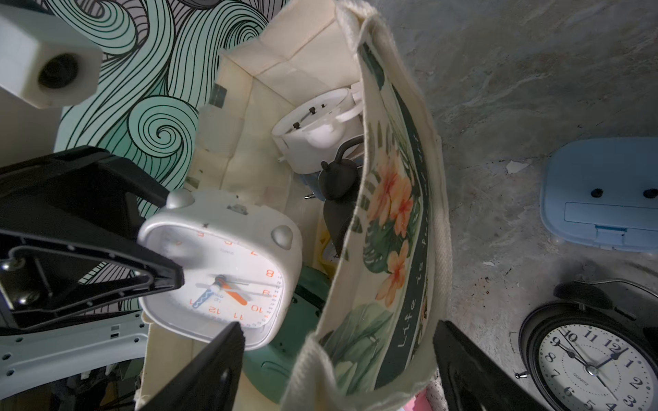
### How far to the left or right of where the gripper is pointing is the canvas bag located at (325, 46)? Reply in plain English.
I'd say 1.0 cm left.

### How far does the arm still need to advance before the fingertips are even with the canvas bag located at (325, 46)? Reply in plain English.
17.1 cm or so.

